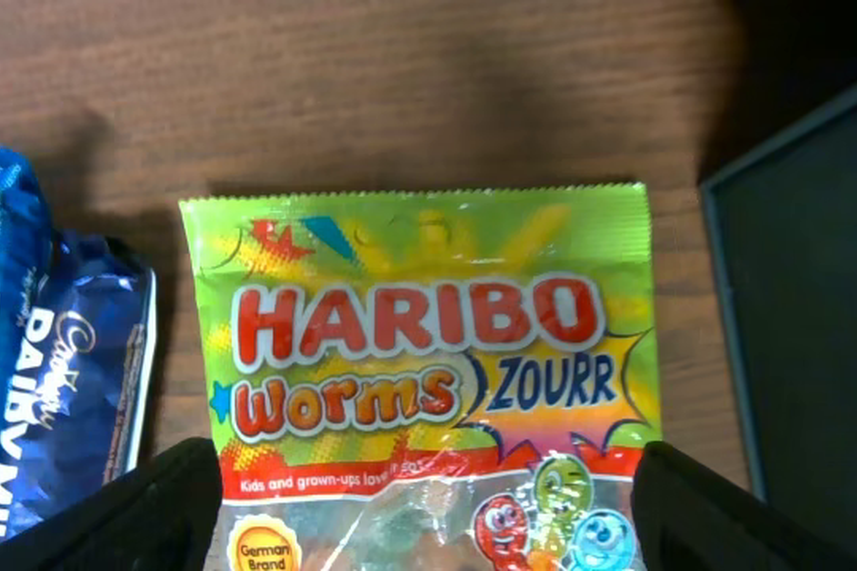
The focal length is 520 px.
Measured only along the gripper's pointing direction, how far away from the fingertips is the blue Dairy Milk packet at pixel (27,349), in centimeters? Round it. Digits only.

5

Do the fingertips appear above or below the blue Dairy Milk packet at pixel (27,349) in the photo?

below

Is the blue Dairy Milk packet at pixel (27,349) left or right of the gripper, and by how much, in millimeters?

left: 107

